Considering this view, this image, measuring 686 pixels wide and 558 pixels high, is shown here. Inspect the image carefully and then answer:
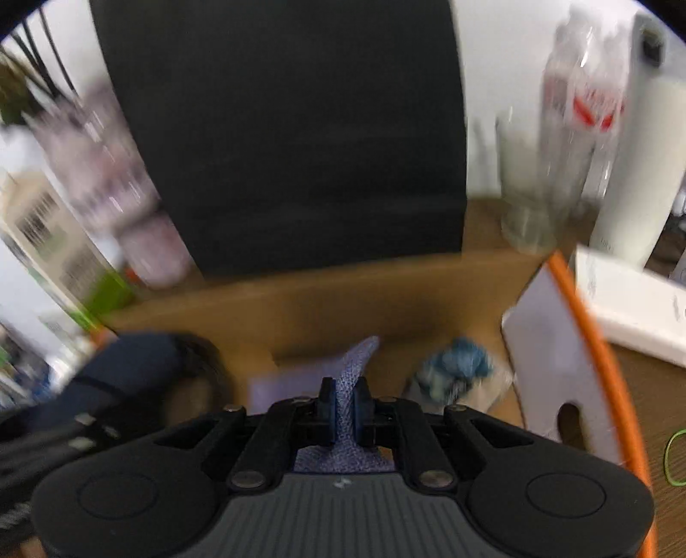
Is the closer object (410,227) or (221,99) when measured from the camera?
(221,99)

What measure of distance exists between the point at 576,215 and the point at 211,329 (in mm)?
360

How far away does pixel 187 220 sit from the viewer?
257 millimetres

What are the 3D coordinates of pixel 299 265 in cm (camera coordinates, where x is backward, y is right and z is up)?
(-28.4, -4.1, 4.0)

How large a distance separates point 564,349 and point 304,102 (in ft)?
0.698

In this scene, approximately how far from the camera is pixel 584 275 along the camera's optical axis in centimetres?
18.7

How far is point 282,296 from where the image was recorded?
0.184m

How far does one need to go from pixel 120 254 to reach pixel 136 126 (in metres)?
0.198

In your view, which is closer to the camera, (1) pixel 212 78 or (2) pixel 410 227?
(1) pixel 212 78

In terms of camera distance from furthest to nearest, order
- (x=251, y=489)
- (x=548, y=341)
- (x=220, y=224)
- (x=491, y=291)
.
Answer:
(x=220, y=224) > (x=491, y=291) > (x=548, y=341) > (x=251, y=489)

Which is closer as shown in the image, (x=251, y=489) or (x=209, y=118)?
(x=251, y=489)

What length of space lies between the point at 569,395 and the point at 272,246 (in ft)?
0.817

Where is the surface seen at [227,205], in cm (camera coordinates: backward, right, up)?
(-24.3, -9.7, 8.6)

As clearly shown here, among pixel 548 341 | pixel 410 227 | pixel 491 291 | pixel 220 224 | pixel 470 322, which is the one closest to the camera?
pixel 548 341

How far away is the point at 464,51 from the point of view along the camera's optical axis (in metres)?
0.203

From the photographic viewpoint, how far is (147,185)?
9.43 inches

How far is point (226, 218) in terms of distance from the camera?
253mm

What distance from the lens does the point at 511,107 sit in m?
0.238

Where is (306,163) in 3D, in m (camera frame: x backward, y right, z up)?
(-0.209, -0.027, 0.103)

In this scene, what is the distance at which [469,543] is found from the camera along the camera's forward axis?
3.8 cm

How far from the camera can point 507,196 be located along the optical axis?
0.229 m

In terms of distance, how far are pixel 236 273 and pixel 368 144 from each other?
18.1cm

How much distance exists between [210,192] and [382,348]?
7.24 inches
